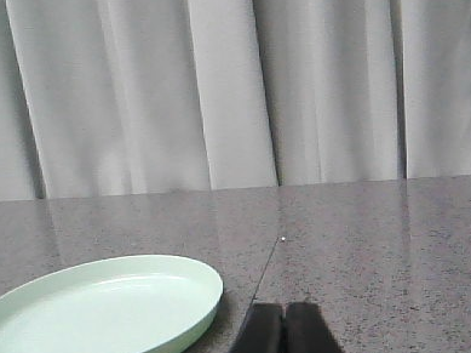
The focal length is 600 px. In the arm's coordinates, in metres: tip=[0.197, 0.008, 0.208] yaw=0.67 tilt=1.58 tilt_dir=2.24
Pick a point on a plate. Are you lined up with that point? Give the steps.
Plate: pixel (93, 322)
Going straight down, the gripper lands: below the picture
Gap right in the picture ≈ -0.160 m
Gap up in the picture ≈ 0.303 m
Picture right, in the arm's axes = (cos(yaw), sin(yaw)) = (cos(0.67), sin(0.67)) = (0.784, 0.621)
Picture up, in the arm's axes = (-sin(yaw), cos(yaw)) = (-0.621, 0.784)
Move = gap right × picture right + gap up × picture up = -0.160 × (0.784, 0.621) + 0.303 × (-0.621, 0.784) = (-0.314, 0.138) m
Target = tip + move = (0.197, 0.008) + (-0.314, 0.138) = (-0.117, 0.146) m
Length of the move = √((-0.314)² + 0.138²) = 0.343 m
Lined up (within 0.02 m)? 0.343 ≥ 0.02, so no
